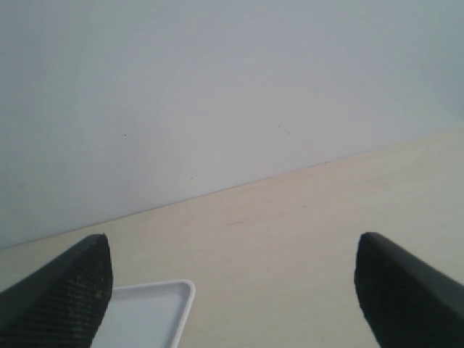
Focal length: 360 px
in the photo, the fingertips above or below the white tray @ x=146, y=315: Above.
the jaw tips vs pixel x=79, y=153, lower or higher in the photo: Lower.
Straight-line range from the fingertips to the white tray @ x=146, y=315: 38.3 centimetres.
